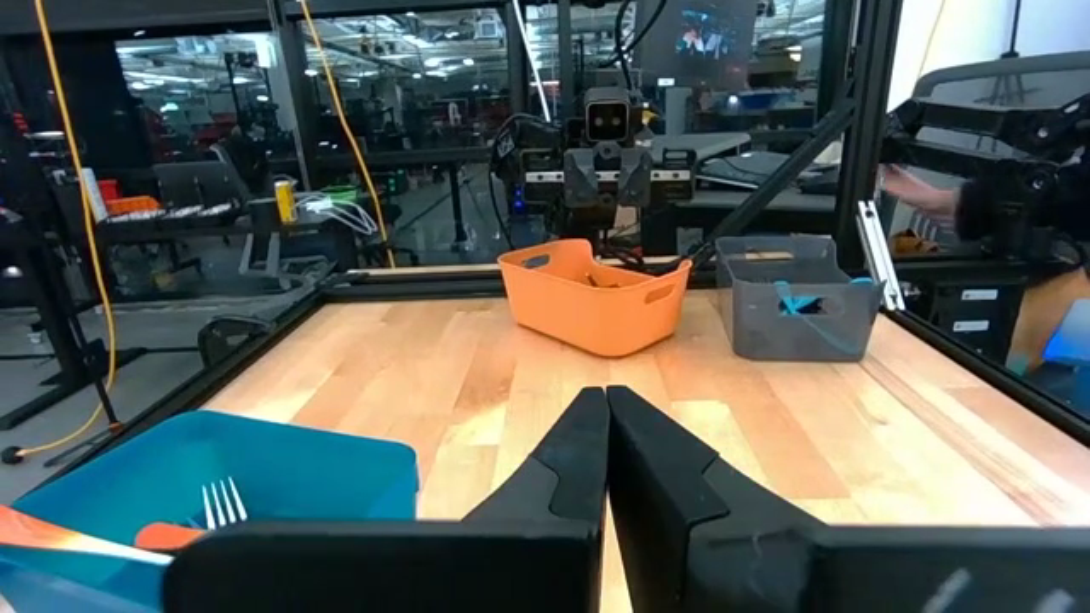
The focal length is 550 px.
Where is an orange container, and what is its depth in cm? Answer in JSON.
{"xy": [603, 307], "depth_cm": 53.0}
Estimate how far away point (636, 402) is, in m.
0.095
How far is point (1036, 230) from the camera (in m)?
0.711
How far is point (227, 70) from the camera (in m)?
3.285
